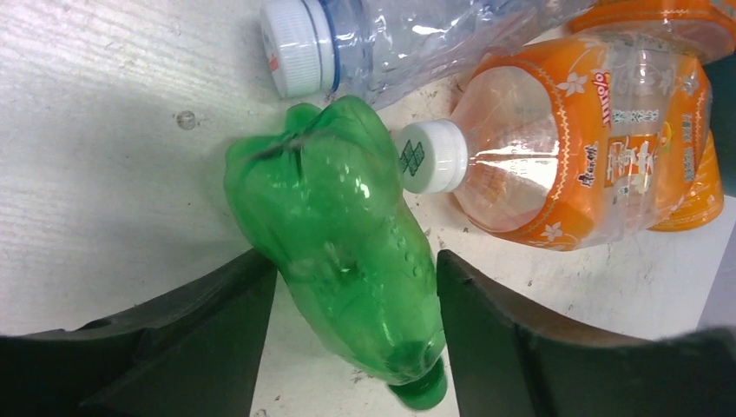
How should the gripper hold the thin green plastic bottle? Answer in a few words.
Gently, around its middle

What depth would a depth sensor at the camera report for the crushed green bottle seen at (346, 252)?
11.8 cm

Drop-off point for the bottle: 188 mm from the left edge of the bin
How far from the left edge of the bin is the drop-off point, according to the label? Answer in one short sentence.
The drop-off point is 188 mm from the left edge of the bin.

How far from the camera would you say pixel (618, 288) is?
37.9 cm

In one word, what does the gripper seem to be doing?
Grasping

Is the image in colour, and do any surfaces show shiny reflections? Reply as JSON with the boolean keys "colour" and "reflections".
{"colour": true, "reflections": true}

